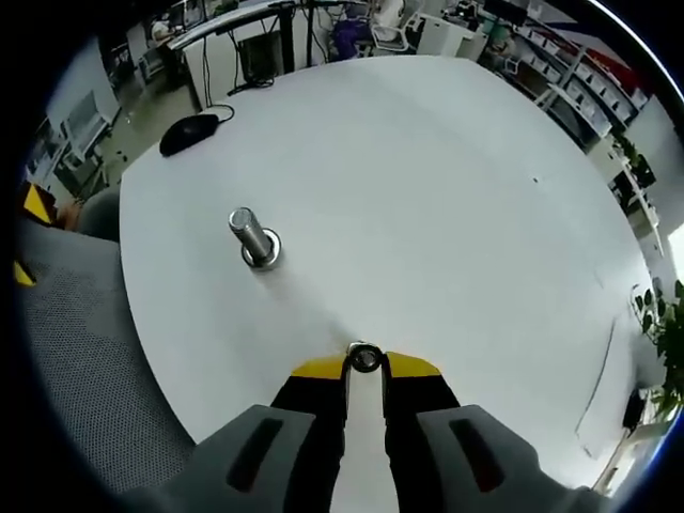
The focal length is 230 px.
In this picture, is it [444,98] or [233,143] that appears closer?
[233,143]

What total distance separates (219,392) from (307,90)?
1.485 ft

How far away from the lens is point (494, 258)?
0.718 ft

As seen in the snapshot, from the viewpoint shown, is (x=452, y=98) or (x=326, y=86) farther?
(x=452, y=98)

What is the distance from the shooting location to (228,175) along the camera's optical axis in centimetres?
23.0

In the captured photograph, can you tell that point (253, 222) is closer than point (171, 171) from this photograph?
Yes

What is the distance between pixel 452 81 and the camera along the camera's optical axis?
414 millimetres

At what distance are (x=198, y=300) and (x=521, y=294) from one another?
1.113 feet

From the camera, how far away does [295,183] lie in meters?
0.231

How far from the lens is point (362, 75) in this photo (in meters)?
0.361

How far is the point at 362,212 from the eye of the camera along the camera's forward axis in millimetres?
224

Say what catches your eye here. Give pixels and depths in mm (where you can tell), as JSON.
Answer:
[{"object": "mesh chair", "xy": [74, 352]}, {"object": "upright threaded stud", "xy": [249, 235], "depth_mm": 145}, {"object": "small silver washer", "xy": [364, 358], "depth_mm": 121}, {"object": "black mouse", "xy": [186, 131], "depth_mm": 231}, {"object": "white table", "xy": [428, 192], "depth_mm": 243}]

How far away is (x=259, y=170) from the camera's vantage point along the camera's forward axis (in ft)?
0.773

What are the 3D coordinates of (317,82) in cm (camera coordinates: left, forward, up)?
(7.3, 33.3, 32.8)

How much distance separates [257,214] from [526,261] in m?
0.316

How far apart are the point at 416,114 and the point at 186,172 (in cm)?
36.0

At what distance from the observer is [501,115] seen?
37.5 cm

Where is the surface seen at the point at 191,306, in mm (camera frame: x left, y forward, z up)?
(157, 171, -49)
